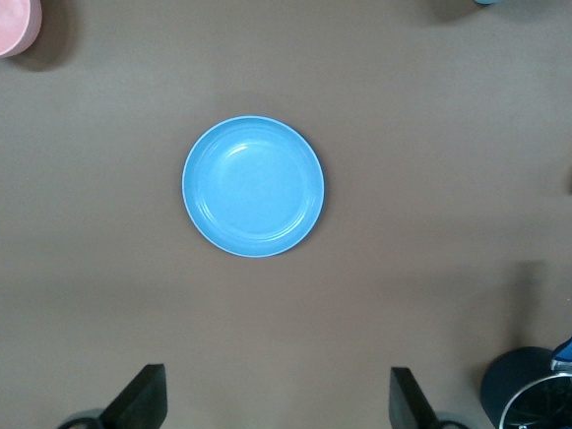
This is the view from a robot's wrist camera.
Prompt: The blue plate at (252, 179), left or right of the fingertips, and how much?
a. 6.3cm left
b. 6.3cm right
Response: a

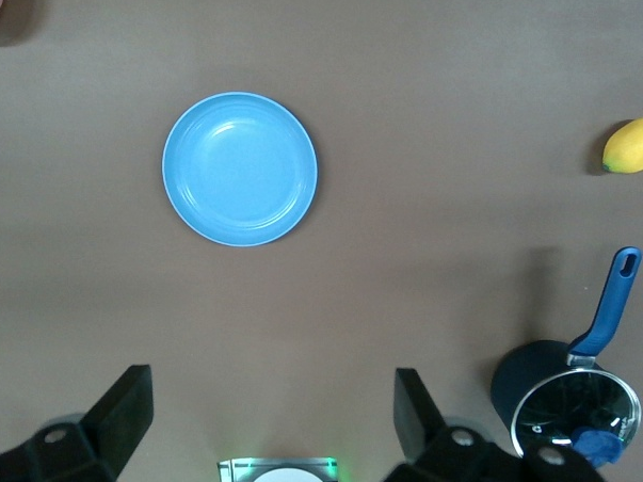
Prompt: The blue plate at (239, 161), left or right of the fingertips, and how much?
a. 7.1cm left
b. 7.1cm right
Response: a

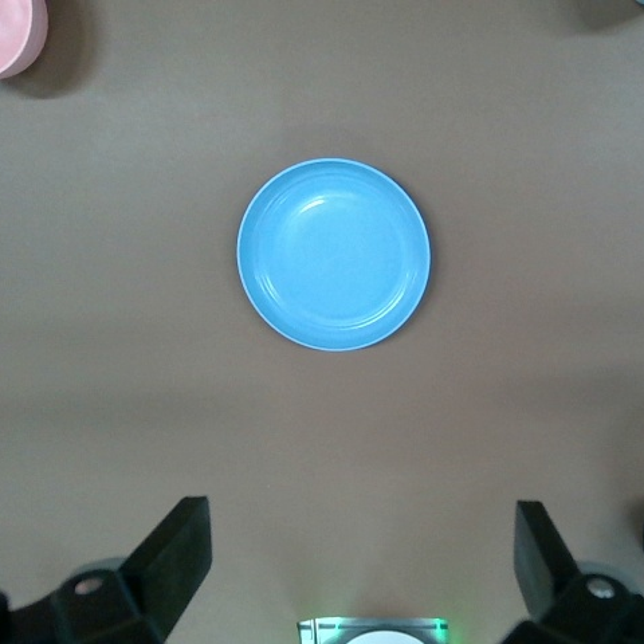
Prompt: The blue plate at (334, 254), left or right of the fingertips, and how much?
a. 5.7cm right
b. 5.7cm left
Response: b

